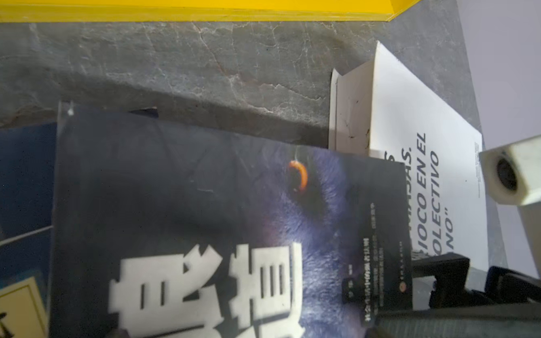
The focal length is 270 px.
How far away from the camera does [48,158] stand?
102 millimetres

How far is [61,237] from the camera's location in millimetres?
80

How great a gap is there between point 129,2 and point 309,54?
0.533 ft

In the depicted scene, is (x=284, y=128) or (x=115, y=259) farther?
(x=284, y=128)

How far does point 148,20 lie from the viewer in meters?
0.17

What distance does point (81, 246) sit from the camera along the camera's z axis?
0.08m

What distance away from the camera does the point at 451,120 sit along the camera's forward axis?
323 millimetres

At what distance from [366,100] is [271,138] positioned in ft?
0.29

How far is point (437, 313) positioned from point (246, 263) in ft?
0.30

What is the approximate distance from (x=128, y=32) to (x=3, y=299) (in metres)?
0.14

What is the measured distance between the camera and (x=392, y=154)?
0.794 feet

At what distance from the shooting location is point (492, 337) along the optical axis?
0.398ft

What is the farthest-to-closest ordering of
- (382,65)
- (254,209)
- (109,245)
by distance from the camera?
(382,65)
(254,209)
(109,245)

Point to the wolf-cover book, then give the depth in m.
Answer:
(204, 212), 0.112 m

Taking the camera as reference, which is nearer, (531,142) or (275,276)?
(275,276)

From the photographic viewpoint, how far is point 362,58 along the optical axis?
32.7 centimetres

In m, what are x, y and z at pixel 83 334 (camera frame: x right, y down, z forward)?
(-0.061, 0.050, 0.078)

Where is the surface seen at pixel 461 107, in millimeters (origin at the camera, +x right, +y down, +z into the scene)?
(312, -93, 500)
